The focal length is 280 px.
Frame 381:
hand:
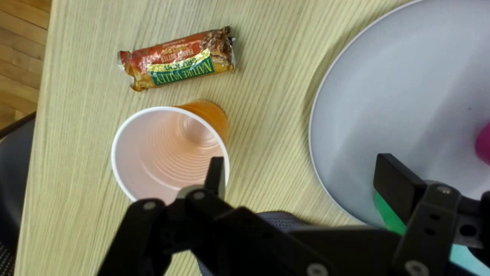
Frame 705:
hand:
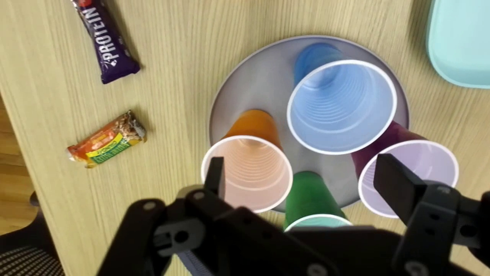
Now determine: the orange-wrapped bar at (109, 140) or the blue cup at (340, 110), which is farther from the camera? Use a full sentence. Ranking the orange-wrapped bar at (109, 140) and the blue cup at (340, 110) by depth, the farther comes out as the orange-wrapped bar.
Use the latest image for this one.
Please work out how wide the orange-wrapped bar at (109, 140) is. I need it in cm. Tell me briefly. The width of the orange-wrapped bar at (109, 140) is 4.2 cm.
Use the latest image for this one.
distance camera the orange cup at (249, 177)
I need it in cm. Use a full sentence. The distance between the lens and the orange cup at (249, 177) is 32.9 cm.
